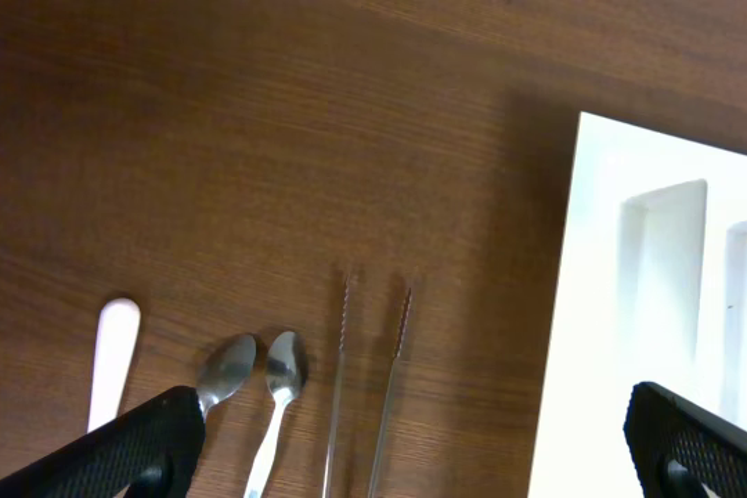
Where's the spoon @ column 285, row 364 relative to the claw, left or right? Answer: Left.
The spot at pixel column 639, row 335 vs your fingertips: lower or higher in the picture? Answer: Higher.
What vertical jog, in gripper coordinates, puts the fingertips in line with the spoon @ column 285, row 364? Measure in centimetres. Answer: Down 11 centimetres.
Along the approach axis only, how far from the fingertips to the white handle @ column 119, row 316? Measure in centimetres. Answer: 15 centimetres.
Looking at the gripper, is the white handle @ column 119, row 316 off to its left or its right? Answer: Left.
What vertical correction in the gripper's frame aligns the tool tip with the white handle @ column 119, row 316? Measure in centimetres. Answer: Down 8 centimetres.
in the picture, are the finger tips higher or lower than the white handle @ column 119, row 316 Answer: Lower.
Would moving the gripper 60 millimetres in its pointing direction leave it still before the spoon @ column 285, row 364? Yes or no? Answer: Yes.
